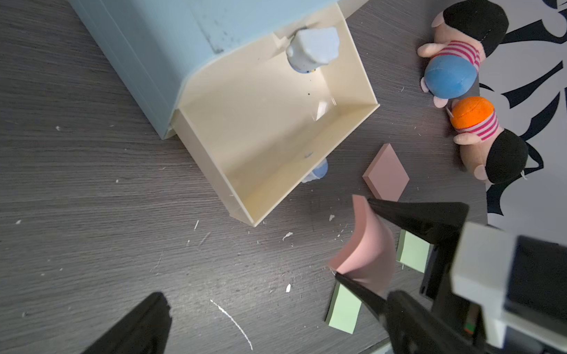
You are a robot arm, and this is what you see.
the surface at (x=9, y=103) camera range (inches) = 7
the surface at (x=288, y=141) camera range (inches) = 10
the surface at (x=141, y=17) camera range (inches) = 4
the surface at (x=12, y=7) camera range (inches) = 7
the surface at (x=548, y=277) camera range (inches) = 4
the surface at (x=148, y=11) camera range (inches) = 3
